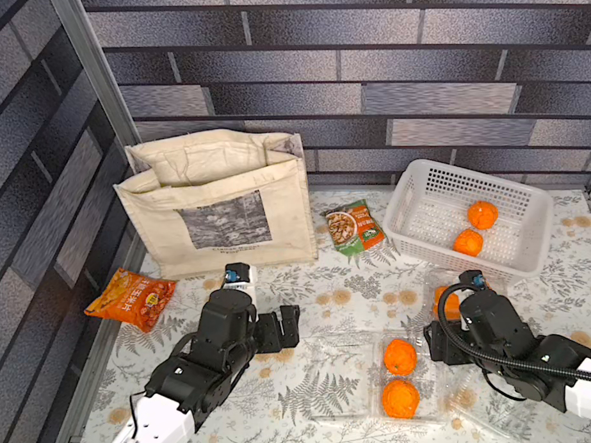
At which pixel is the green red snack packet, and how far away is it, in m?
(358, 235), 1.126 m
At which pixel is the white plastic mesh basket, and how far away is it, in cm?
(517, 246), 111.5 cm
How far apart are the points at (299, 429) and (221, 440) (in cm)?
14.2
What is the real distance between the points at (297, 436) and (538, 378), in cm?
46.8
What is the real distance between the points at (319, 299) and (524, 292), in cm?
45.8
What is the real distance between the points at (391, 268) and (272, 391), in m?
0.377
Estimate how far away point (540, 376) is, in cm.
56.7
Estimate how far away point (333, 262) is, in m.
1.094
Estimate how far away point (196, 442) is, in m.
0.836
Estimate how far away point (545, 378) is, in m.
0.555
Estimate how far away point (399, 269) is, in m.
1.079
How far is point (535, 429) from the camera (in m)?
0.849
